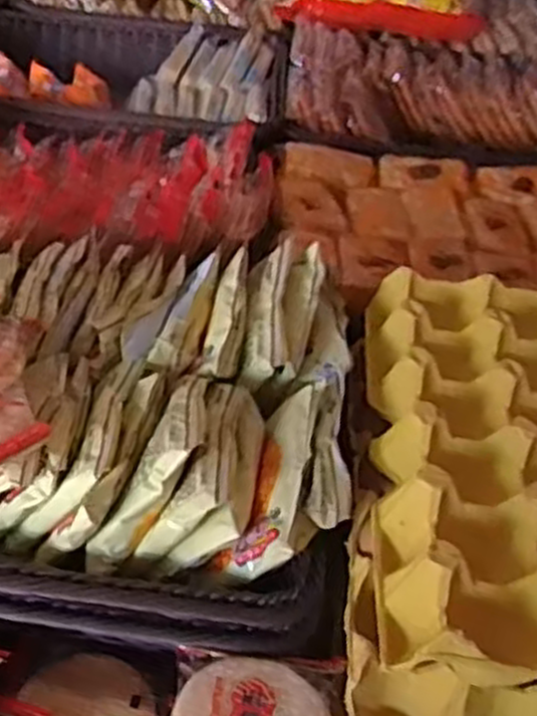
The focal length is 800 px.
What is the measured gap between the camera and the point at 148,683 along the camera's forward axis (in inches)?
16.38

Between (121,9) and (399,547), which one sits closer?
(399,547)

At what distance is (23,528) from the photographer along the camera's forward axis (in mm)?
412

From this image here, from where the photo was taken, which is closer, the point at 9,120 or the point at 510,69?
the point at 9,120

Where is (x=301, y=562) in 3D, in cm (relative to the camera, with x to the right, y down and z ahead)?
(1.8, 10.8, 41.2)

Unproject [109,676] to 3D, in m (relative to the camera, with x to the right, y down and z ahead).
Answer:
(-0.088, 0.178, 0.418)

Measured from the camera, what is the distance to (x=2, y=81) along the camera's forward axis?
92.9 cm

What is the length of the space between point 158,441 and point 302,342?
5.00 inches

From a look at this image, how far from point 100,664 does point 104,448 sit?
5.15 inches

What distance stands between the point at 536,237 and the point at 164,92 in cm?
44.5

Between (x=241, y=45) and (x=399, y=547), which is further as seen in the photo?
(x=241, y=45)

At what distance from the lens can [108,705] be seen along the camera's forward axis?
40.2cm

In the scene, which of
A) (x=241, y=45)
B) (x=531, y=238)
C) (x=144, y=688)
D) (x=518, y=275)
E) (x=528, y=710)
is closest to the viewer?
(x=528, y=710)

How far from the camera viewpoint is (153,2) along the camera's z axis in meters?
1.190

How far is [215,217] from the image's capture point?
0.662 m

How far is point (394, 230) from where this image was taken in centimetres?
74.5

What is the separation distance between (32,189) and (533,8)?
3.196ft

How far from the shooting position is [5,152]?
30.68 inches

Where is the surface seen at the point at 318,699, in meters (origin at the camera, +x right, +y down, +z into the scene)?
(0.025, 0.163, 0.365)

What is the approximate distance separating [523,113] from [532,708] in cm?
85.6

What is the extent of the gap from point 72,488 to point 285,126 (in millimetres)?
615

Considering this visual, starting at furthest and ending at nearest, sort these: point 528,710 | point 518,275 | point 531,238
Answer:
point 531,238, point 518,275, point 528,710

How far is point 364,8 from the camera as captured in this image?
1.187 meters
